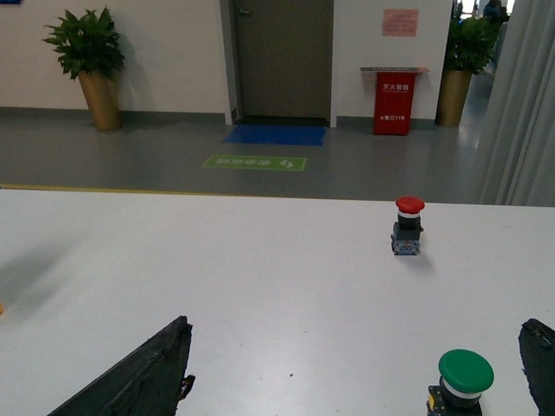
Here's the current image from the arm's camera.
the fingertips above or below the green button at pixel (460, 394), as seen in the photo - Above.
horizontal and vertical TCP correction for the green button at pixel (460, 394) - 8.9 cm to the right / 15.3 cm down.
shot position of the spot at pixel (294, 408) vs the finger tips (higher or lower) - Lower.
